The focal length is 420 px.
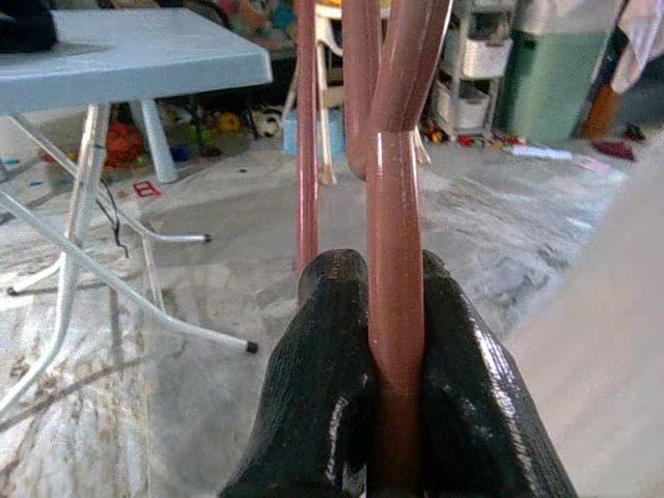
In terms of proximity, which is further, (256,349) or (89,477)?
(256,349)

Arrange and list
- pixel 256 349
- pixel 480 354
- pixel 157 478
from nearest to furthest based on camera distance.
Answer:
1. pixel 480 354
2. pixel 157 478
3. pixel 256 349

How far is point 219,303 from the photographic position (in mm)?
1231

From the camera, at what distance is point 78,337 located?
1.125 metres

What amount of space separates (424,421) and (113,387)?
3.699 ft

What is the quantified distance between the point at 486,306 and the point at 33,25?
3.840 ft

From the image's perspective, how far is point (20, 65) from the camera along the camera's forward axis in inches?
20.84

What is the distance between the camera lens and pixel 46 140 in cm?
104.0

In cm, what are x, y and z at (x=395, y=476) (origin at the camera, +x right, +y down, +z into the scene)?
(0.9, 3.4, 6.1)

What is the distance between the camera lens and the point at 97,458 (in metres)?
0.864

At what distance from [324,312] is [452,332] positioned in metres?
0.020

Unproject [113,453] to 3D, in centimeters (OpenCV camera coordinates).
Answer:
(-45.4, 44.1, 87.2)

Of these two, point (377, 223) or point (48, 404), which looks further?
point (48, 404)

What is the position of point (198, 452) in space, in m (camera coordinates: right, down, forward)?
(-0.276, 0.438, 0.870)

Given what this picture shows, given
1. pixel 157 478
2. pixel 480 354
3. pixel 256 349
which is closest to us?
pixel 480 354

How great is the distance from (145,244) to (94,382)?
1.295 ft

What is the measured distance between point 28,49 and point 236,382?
762 millimetres

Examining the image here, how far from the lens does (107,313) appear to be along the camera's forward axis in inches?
47.13

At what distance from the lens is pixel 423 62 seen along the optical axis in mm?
62

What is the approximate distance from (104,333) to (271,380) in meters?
1.260

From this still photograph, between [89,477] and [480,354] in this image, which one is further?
[89,477]

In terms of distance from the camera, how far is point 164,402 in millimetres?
967

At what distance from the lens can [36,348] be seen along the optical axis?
1.094 m
